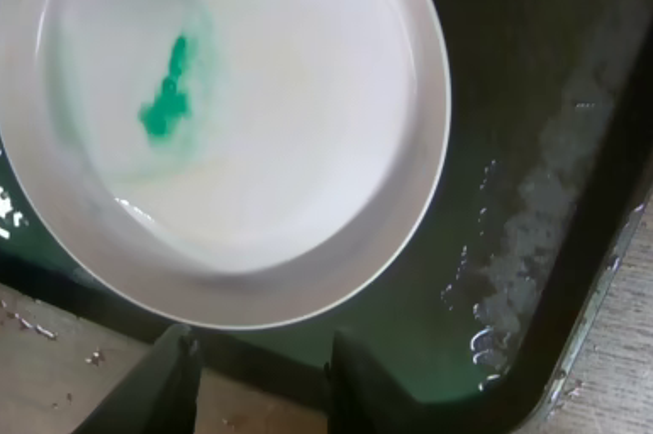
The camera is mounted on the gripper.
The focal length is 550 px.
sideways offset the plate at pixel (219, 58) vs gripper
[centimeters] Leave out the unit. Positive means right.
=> -1.6
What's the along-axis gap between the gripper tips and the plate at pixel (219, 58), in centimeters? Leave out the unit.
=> 14.7
